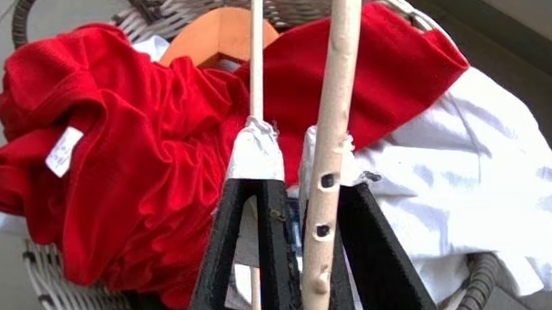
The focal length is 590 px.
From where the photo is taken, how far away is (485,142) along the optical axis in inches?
14.42

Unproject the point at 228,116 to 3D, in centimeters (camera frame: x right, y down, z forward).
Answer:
(-3.4, -2.7, 42.6)

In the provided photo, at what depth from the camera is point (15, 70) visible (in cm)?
39.1

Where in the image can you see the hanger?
(219, 35)

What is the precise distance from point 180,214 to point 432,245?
0.510ft

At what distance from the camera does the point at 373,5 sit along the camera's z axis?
1.251 feet

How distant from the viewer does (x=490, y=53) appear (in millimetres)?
754

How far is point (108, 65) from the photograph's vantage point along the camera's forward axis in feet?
1.32

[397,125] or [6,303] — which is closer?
[397,125]

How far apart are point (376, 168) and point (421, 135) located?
0.115 feet

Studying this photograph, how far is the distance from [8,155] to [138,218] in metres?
0.10

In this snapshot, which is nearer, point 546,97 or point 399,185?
point 399,185

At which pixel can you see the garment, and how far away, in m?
[128, 145], 0.369 m

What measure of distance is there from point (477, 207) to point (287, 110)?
0.455ft

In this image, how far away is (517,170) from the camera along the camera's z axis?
0.36 metres

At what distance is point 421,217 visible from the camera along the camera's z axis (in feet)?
1.19

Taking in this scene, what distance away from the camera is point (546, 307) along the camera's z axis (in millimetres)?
665

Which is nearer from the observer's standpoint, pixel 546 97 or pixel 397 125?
pixel 397 125

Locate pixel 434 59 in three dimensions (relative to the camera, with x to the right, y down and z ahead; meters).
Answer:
(0.096, -0.057, 0.366)
